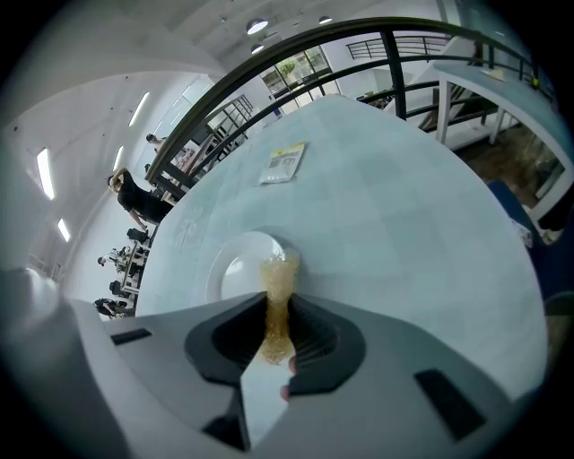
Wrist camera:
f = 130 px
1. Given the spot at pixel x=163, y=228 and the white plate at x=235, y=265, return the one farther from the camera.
the spot at pixel x=163, y=228
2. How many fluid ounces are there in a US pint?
There are 16 US fluid ounces in a US pint.
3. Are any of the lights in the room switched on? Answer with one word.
Yes
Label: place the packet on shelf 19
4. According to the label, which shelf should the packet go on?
Shelf 19
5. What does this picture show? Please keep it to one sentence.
A gripper holds a translucent yellowish item over a pale table with a white plate and a small packet, with a dark railing and people in the background.
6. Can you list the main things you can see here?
Gripper, table, plate, small packet, railing, people, ceiling lights
